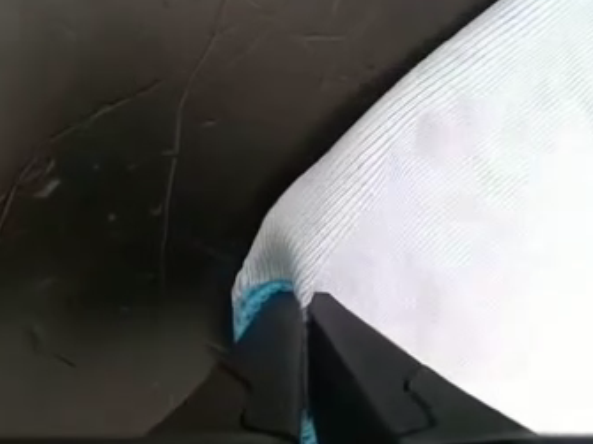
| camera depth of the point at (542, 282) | 0.148 metres. |
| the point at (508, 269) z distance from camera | 0.143 metres. |
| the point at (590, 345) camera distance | 0.159 metres. |
